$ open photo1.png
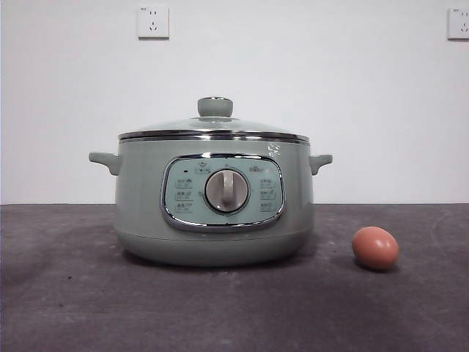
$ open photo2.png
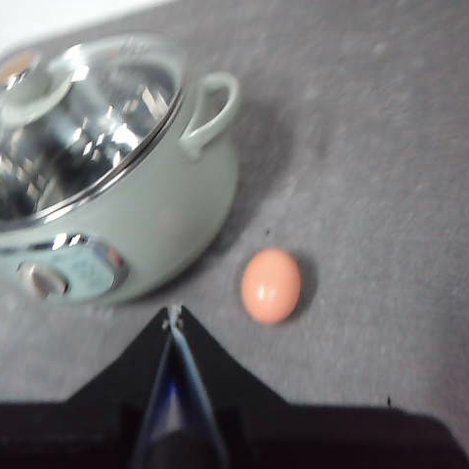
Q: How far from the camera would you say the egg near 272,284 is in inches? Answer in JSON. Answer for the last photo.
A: {"result_in": 12.5}
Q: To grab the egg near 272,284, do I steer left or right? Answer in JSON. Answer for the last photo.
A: {"result": "right"}
